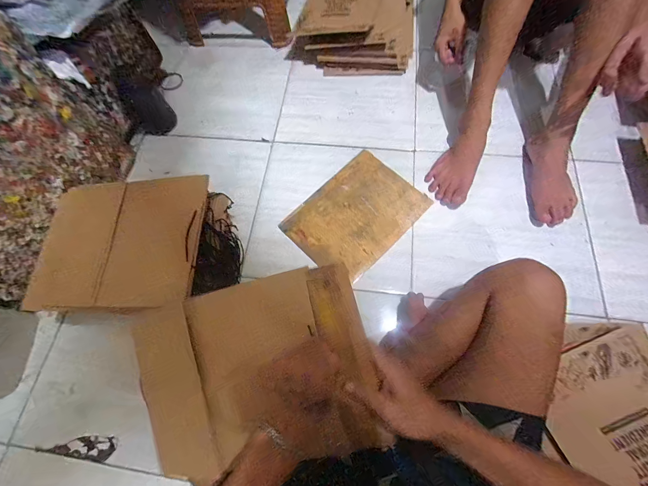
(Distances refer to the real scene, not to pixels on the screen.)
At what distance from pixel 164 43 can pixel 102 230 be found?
763 millimetres

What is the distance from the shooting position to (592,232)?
0.691 m

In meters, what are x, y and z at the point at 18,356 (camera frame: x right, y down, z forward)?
(-0.676, 0.252, 0.625)

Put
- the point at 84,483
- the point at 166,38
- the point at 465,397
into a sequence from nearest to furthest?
the point at 465,397 < the point at 84,483 < the point at 166,38

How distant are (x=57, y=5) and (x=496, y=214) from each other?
1140 millimetres

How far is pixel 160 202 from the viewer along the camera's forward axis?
53.5 centimetres

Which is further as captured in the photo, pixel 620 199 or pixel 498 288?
pixel 620 199

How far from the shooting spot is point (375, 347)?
13.94 inches

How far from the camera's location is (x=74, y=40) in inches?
25.51

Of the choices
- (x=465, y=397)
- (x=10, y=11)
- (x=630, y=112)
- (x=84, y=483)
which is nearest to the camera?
(x=465, y=397)

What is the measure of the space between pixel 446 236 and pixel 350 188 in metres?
0.267

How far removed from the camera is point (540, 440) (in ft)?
1.259

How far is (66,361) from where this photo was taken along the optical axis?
0.648 m

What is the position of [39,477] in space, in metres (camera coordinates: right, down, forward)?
(-0.571, 0.472, 0.568)

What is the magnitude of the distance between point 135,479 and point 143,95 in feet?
3.176

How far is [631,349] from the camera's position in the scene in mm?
534

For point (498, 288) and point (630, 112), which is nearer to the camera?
point (498, 288)

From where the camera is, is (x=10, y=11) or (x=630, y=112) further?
(x=630, y=112)

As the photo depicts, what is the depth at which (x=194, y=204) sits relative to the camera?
52.6 cm

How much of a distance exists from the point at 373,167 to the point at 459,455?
622 millimetres

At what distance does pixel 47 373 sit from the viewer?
0.643 m

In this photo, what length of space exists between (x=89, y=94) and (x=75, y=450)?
2.617 feet

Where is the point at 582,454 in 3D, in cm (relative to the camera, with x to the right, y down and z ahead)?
(45.5, 37.2, 49.7)
